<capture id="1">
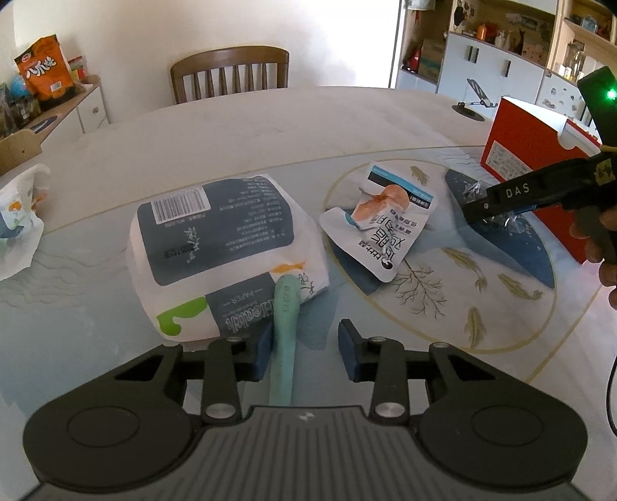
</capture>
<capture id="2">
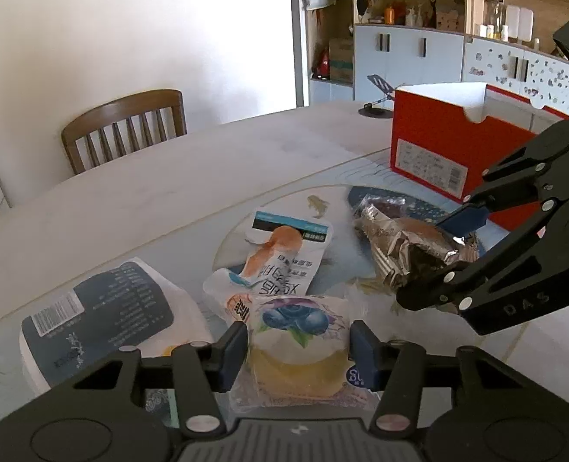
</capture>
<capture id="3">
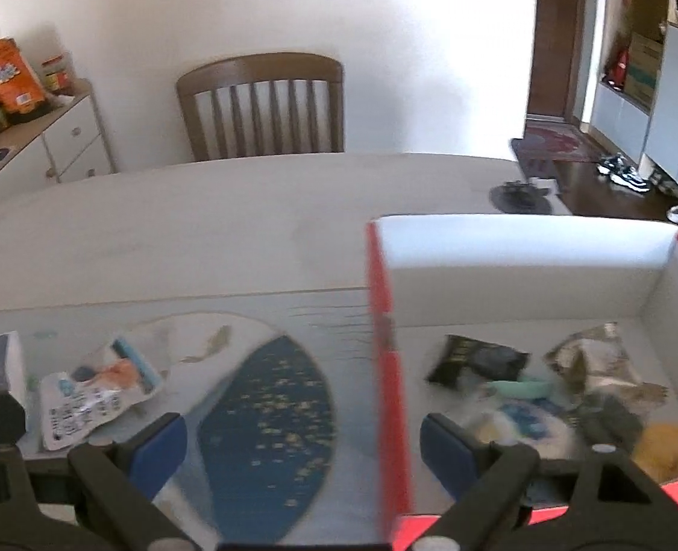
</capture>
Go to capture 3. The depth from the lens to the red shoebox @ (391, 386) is 22.0cm.
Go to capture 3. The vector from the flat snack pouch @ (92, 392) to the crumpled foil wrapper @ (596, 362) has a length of 39.2cm.
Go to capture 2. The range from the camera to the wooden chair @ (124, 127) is 105.0cm.
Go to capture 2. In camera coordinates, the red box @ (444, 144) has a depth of 32.1cm.
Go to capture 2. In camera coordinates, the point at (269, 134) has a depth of 54.4cm.
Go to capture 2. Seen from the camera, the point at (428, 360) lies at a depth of 8.7cm.
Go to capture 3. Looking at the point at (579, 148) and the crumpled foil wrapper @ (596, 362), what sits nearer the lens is the crumpled foil wrapper @ (596, 362).
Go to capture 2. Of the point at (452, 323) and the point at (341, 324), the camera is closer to the point at (341, 324).
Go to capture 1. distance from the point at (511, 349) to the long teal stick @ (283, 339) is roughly 16.5cm
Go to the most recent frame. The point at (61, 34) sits 99.9cm from the camera.
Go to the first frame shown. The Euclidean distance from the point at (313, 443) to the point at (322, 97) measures 54.5cm.
